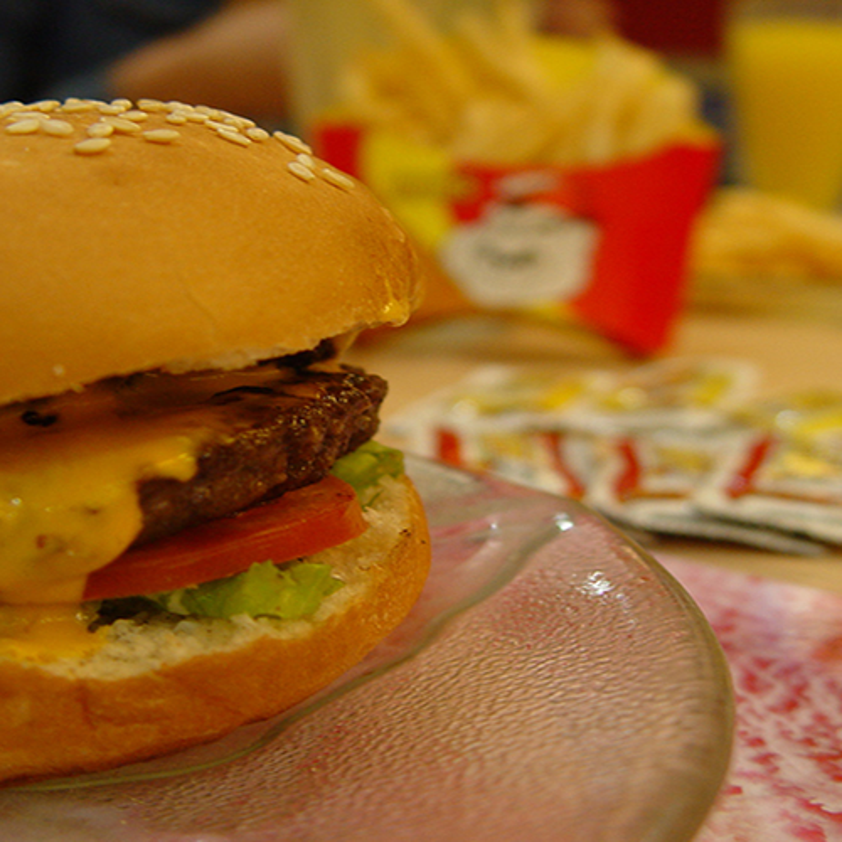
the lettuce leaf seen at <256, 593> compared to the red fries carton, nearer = lettuce leaf
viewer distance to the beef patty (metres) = 0.239
